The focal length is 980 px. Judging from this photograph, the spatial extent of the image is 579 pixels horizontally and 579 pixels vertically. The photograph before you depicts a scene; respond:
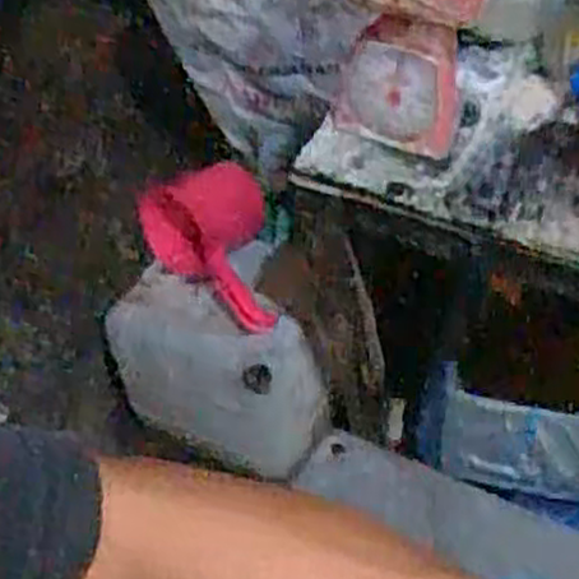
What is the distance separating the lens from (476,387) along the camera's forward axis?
46.65 inches

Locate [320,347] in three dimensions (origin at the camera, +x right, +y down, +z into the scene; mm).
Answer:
(44, 76, 1296)

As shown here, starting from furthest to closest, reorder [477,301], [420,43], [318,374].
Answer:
[318,374], [477,301], [420,43]

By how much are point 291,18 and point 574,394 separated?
619mm

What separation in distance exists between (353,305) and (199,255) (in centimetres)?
29.9

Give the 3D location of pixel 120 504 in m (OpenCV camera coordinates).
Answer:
(-0.052, 0.068, 0.322)

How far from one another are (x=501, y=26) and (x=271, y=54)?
49.5 cm

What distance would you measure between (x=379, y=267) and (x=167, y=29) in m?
0.632

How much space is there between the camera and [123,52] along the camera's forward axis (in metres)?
1.616

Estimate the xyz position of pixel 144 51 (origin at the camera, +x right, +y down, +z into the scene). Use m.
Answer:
(-0.223, -0.376, 1.593)

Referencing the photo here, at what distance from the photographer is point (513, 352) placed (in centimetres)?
111.8

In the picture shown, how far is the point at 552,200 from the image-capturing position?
90.5 centimetres

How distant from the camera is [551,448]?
1176 mm

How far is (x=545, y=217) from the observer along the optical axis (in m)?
0.897

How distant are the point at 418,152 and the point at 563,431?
1.380 feet

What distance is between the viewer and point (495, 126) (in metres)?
0.994

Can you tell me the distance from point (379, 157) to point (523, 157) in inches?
5.69

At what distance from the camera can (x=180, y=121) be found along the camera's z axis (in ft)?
5.426

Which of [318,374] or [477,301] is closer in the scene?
[477,301]

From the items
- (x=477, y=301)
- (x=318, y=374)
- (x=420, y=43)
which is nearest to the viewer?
(x=420, y=43)

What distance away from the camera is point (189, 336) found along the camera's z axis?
4.536 ft

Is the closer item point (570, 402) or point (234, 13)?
point (570, 402)
